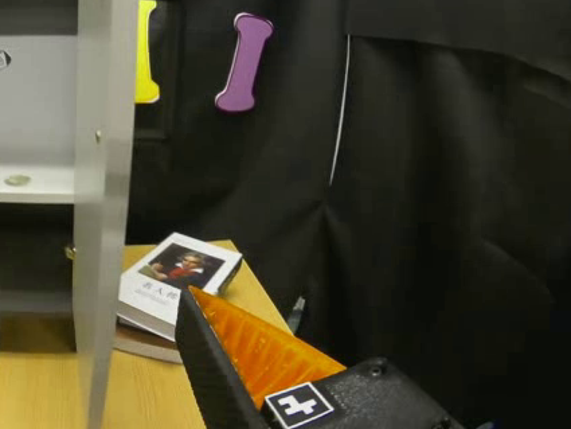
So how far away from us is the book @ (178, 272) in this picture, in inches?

26

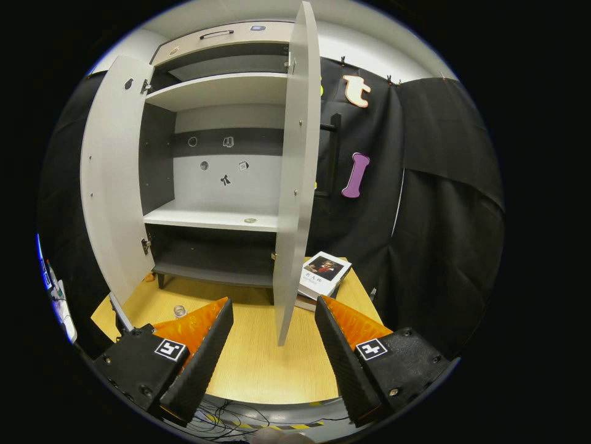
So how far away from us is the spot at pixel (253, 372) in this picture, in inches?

12

